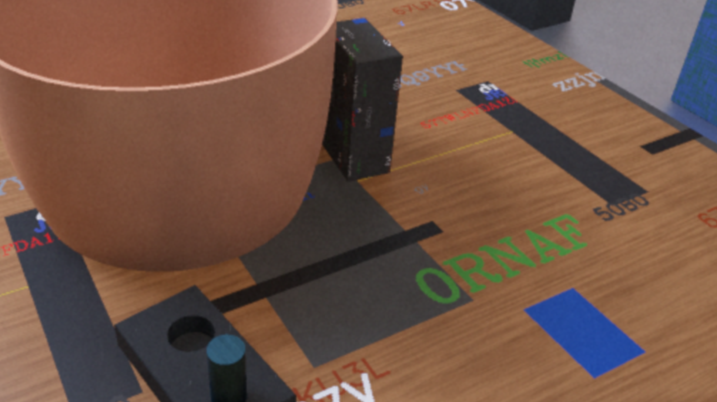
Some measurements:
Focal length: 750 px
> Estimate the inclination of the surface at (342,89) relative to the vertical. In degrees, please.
0
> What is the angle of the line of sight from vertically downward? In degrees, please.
52
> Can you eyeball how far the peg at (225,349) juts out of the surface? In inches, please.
1.2
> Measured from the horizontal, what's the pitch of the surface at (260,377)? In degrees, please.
0
